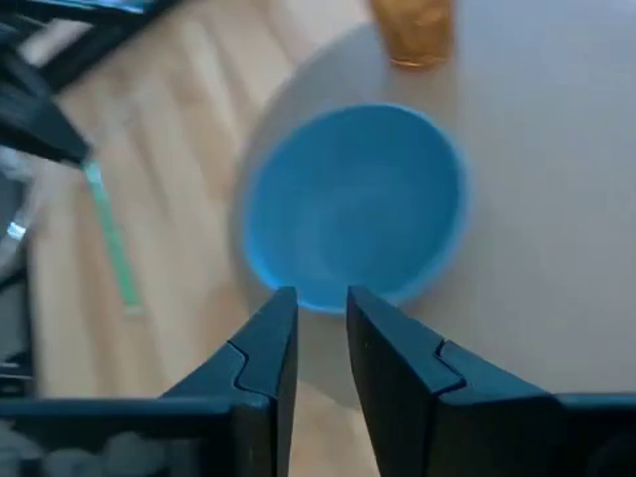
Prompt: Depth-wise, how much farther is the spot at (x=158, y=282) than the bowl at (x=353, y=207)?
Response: 6.1 cm

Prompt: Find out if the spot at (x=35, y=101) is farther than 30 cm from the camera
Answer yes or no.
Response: no

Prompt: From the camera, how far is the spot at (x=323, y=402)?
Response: 30.6 cm

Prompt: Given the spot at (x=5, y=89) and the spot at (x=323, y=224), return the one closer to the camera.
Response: the spot at (x=5, y=89)

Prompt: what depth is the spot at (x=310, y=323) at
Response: 33.0 cm

